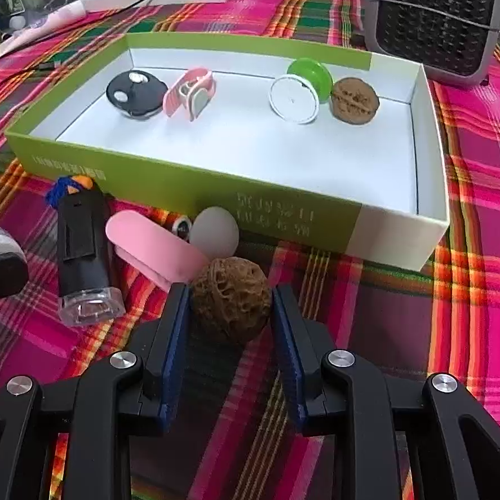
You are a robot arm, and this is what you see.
1. Planning a pinch grasp: is the walnut seen at (230, 297) narrower than the 1.1 cm finger gap? Return a boolean.
False
2. How far back from the lens is the grey fan heater? Answer in a sentence.
The camera is 19.7 cm from the grey fan heater.
3. Tell me how far into the scene the walnut seen at (230, 297) sits, measured from the camera. Tell me briefly.
About 10.8 cm from the camera.
